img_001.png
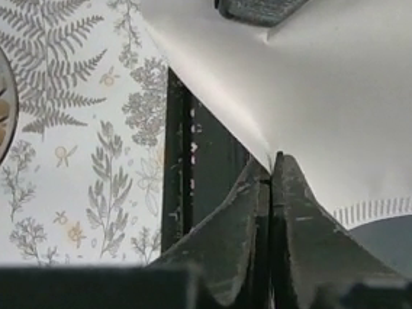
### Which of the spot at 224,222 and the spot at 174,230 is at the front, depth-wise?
The spot at 224,222.

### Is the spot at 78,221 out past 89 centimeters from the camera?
No.

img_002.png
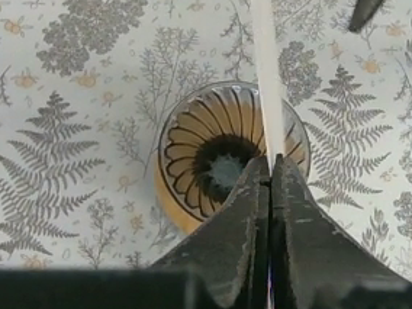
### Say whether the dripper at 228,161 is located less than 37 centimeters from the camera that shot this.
No.

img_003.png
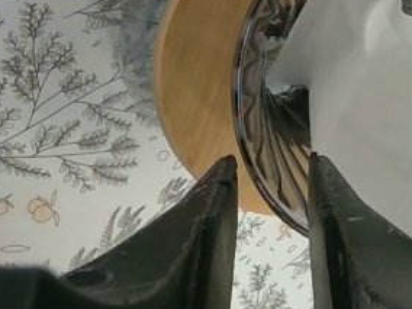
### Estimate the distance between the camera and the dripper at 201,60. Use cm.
21.5 centimeters.

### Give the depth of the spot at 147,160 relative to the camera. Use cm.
32.7 centimeters.

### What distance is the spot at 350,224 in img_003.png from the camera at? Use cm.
9.8 centimeters.

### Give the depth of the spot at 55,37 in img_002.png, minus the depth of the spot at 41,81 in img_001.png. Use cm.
13.7 centimeters.

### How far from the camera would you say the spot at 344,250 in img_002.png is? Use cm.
8.7 centimeters.

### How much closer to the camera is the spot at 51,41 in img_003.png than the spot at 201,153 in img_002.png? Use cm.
16.1 centimeters.

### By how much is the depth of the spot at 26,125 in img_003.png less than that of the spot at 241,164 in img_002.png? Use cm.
18.3 centimeters.

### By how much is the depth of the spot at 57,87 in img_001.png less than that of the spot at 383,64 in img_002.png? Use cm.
14.6 centimeters.

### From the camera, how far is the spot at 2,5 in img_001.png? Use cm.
45.7 centimeters.

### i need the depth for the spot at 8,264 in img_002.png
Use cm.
54.2 centimeters.

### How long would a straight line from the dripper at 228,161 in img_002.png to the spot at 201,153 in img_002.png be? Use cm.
3.5 centimeters.

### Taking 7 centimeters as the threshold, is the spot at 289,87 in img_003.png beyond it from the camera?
Yes.

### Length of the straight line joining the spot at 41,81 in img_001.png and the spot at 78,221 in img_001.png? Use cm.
11.3 centimeters.

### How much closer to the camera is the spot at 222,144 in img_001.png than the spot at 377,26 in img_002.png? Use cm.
9.1 centimeters.

